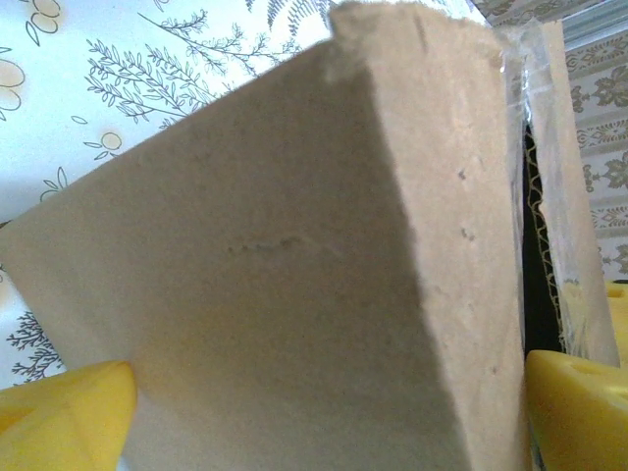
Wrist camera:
<question>I want to know how far the brown cardboard box located at (295, 264) is from the camera.</question>
<answer>About 5.5 centimetres from the camera.</answer>
<question>The gripper needs to line up with the brown cardboard box located at (295, 264); what side-to-side move does that take?</question>
<answer>0.5 centimetres left, roughly.</answer>
<question>How far above or below the gripper's pointing line does the brown cardboard box located at (295, 264) sit in the in-hand camera?</question>
<answer>Looks like 4.4 centimetres up.</answer>
